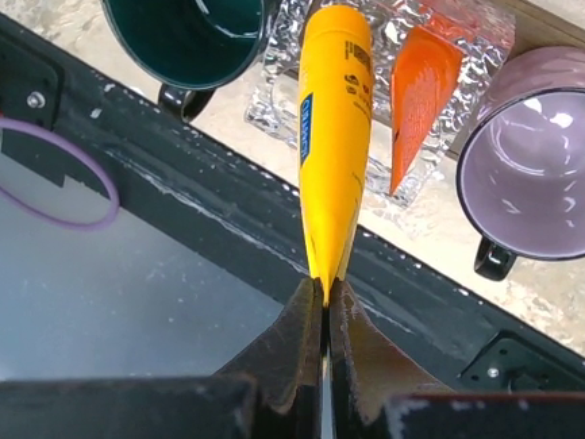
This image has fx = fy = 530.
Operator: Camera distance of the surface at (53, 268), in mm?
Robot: The depth is 569 mm.
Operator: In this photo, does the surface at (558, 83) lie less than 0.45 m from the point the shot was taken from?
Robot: Yes.
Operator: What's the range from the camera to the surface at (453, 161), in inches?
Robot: Roughly 14.5 in from the viewpoint.
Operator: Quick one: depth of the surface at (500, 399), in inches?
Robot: About 1.3 in from the camera.
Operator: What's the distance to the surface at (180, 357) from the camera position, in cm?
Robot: 57.4 cm.
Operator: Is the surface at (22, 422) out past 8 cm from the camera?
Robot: No.
